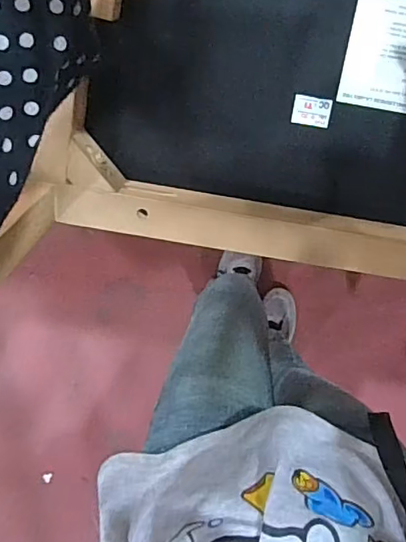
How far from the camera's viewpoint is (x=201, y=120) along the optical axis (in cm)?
45.5

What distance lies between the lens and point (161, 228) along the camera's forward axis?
0.482 metres

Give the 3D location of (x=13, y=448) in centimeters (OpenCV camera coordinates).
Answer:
(-43.4, 40.1, 137.3)

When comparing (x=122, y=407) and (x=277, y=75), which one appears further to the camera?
(x=122, y=407)

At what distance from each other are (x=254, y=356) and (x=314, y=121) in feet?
1.234

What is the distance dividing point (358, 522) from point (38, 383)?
108.6 centimetres

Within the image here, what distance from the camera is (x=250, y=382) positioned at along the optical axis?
0.669 m

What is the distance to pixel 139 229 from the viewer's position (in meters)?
0.484

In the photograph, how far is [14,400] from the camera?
1.369 m

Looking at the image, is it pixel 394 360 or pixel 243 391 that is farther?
pixel 394 360

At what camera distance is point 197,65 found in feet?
1.403

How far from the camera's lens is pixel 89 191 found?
1.544 ft

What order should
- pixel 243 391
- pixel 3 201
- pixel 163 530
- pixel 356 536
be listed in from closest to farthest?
pixel 3 201
pixel 356 536
pixel 163 530
pixel 243 391

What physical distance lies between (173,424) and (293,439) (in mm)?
166

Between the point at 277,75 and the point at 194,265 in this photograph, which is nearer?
the point at 277,75

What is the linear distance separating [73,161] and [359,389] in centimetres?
106.8

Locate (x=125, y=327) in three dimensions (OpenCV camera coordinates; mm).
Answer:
(-187, 132, 1363)

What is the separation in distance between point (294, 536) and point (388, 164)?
11.95 inches

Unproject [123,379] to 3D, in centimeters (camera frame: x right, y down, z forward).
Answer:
(-18.8, 25.5, 137.0)

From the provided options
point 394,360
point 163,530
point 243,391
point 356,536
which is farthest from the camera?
point 394,360

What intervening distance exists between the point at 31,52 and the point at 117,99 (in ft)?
0.660

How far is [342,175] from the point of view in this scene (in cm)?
46.1

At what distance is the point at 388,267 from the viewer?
460 millimetres
